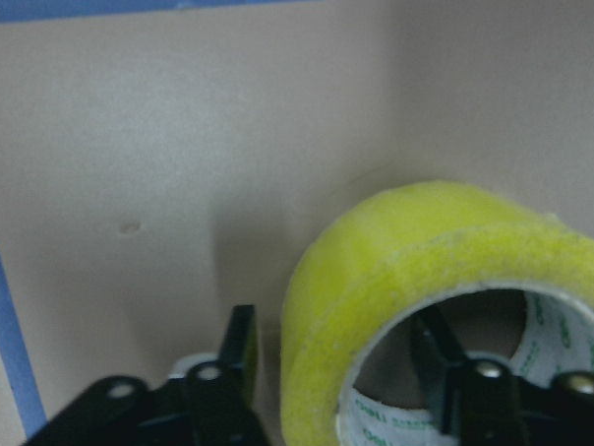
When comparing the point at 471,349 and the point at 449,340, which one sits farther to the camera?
the point at 471,349

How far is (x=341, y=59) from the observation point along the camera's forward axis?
0.159 metres

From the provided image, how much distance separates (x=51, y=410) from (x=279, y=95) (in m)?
0.154

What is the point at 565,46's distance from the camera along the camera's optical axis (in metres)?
0.160

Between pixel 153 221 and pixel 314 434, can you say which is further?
pixel 153 221

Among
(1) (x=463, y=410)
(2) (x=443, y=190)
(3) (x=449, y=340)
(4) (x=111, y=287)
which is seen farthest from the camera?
(4) (x=111, y=287)

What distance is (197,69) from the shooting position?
0.158 m

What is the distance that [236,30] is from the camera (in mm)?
155

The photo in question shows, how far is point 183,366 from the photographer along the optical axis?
0.379 feet

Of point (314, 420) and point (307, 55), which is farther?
point (307, 55)

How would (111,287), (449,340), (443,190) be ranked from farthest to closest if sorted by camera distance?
(111,287), (443,190), (449,340)

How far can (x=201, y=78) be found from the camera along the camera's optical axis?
15.9cm

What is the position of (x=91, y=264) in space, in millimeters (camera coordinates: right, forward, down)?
(-77, 172, 16)

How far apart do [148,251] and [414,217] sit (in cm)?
9.9

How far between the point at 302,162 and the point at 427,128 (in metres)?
0.046

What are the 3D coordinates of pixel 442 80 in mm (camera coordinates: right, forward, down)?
(51, 161, -50)

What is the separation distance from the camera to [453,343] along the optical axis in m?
0.125

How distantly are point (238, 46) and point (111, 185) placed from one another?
67 mm

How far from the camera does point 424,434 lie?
171 mm

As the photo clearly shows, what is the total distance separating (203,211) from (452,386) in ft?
0.336

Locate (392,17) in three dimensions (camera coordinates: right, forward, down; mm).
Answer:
(33, 156, -70)

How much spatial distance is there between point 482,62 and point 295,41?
0.216 ft

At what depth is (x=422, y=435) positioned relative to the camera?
171 mm
